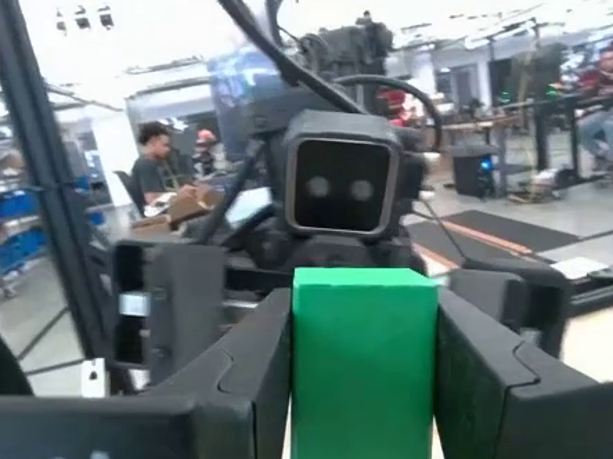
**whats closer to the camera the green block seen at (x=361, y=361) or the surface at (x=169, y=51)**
green block seen at (x=361, y=361)

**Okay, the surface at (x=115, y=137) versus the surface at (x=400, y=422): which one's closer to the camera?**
surface at (x=400, y=422)

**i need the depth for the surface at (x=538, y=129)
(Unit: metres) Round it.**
4.6

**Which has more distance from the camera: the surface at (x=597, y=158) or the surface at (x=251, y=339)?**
surface at (x=597, y=158)

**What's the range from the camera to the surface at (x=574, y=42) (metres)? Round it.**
4.4

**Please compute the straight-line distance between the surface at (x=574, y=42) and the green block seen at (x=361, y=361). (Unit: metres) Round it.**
5.3

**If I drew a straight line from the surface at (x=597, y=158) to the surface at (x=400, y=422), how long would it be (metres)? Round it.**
5.3

